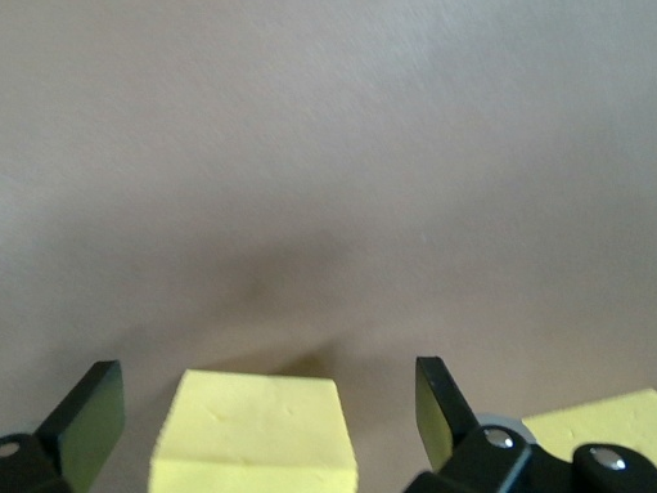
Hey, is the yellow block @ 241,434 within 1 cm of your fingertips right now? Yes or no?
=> no
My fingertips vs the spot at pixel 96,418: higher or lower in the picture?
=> higher
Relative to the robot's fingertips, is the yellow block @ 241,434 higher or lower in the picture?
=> lower
